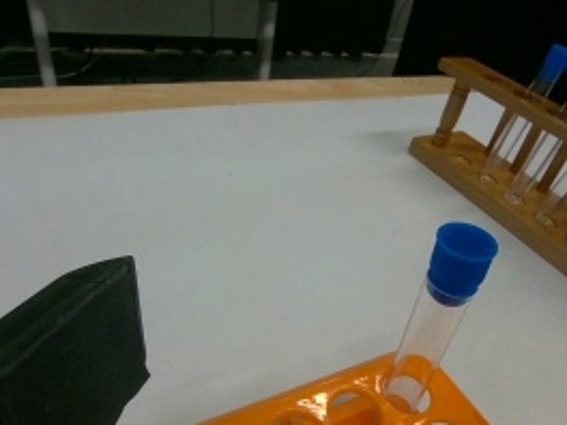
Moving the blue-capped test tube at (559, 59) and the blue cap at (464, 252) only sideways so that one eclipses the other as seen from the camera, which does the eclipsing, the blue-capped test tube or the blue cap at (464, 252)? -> The blue cap
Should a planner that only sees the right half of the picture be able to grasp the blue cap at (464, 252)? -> Yes
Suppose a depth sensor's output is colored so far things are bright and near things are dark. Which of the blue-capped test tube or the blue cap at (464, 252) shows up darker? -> The blue cap
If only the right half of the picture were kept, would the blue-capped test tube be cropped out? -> No
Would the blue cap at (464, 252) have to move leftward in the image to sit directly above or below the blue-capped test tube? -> No
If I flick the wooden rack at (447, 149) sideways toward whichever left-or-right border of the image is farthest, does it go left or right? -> Left
